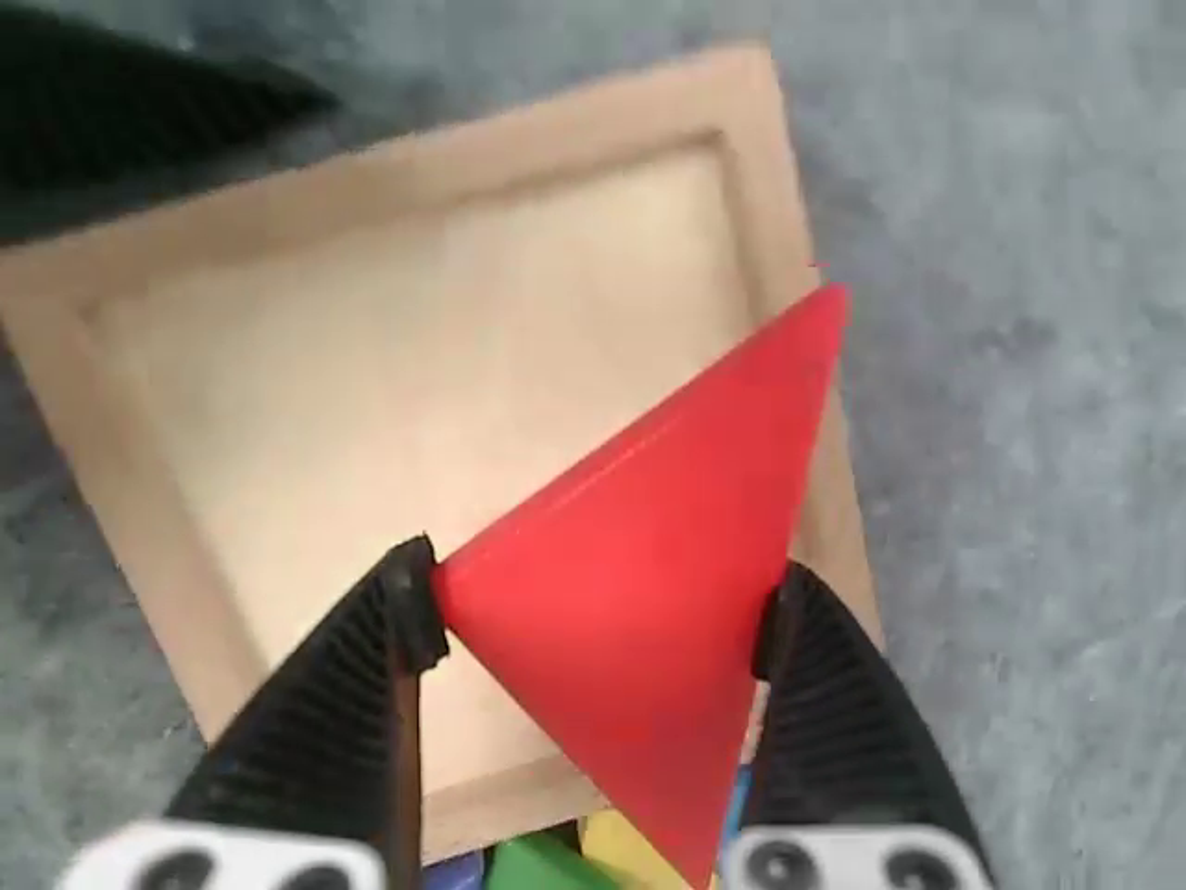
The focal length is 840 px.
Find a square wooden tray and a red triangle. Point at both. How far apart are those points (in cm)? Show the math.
Square wooden tray: pixel (290, 371), depth ≈ 14.2 cm
Red triangle: pixel (612, 597), depth ≈ 11.2 cm
Offset in the image plane ≈ 6.2 cm
Depth offset = 14.2 - 11.2 = 3.0 cm
Straight-line distance = sqrt(offset in the image plane^2 + depth offset^2) = sqrt(6.2^2 + 3.0^2) = 6.9 cm
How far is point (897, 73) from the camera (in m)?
0.149
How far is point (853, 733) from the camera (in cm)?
8.9
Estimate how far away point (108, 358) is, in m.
0.136
